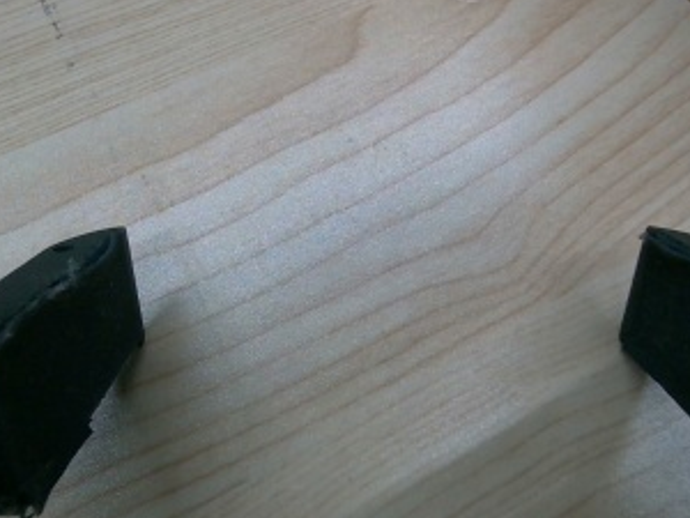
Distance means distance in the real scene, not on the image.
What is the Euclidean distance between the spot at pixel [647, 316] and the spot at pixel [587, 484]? 30 mm.
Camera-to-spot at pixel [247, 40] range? 121 mm.
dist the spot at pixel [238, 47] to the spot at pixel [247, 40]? 3 mm.
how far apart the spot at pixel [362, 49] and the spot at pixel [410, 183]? 38 mm.
